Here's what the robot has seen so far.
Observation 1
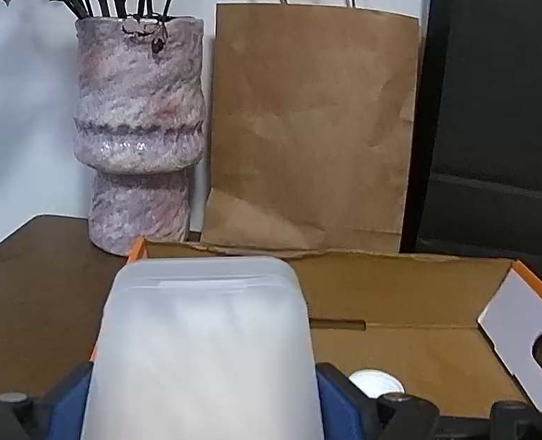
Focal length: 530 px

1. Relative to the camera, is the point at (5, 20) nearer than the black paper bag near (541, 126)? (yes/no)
No.
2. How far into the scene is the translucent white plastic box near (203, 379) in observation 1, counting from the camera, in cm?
Approx. 12.2 cm.
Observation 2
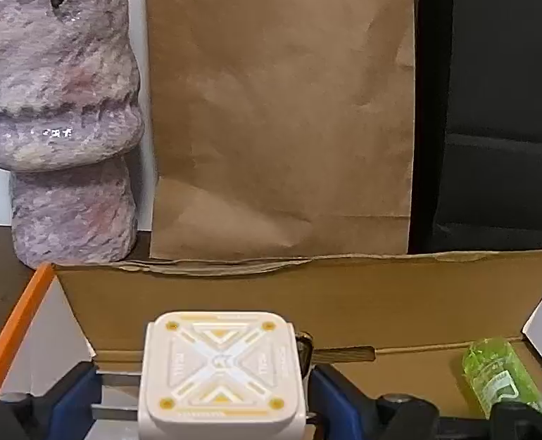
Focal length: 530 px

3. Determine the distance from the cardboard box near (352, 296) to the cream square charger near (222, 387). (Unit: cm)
Approx. 18.9 cm.
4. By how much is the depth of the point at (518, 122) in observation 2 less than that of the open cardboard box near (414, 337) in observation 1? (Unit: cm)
10.7 cm.
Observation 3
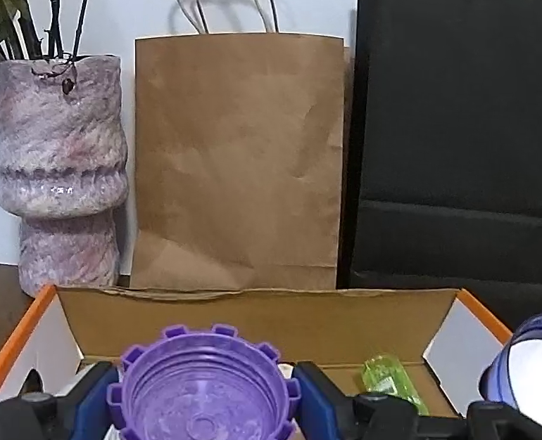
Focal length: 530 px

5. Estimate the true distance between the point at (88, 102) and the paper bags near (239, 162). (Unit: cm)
Approx. 15.1 cm.
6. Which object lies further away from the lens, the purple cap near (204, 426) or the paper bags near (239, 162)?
The paper bags.
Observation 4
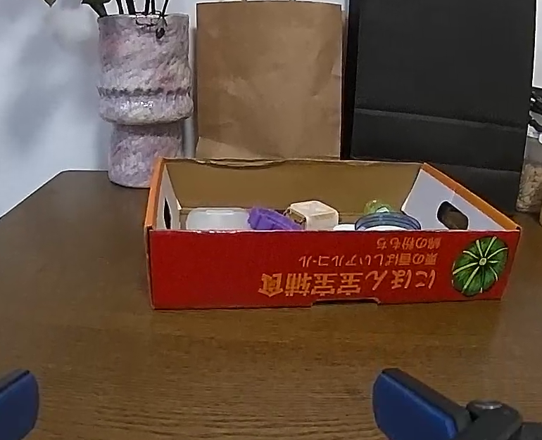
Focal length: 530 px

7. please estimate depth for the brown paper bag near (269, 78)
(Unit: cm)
Approx. 71.4 cm.
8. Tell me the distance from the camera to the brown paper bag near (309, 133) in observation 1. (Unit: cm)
Approx. 51.2 cm.
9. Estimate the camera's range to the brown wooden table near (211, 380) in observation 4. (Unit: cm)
Approx. 33.7 cm.
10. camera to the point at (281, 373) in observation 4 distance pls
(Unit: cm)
Approx. 35.0 cm.
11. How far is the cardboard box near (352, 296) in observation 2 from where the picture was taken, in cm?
Approx. 30.5 cm.
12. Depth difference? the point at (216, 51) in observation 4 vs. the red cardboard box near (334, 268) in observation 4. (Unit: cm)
Approx. 29.7 cm.
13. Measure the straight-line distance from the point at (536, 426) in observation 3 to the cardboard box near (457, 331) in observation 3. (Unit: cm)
Approx. 32.9 cm.
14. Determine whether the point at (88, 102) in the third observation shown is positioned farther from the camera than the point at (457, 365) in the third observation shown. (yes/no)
Yes.
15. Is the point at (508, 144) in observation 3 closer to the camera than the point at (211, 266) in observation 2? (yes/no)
No.
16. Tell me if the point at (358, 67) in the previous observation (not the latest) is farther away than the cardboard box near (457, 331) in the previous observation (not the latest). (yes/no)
Yes.
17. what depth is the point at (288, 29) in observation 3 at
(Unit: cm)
Approx. 51.9 cm.
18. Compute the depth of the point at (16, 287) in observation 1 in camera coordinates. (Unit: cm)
Approx. 44.3 cm.
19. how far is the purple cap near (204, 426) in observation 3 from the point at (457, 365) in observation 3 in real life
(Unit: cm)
Approx. 30.1 cm.
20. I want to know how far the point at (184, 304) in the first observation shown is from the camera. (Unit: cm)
Approx. 14.7 cm.
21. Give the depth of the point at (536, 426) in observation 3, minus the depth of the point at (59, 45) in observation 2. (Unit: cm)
-23.0 cm.
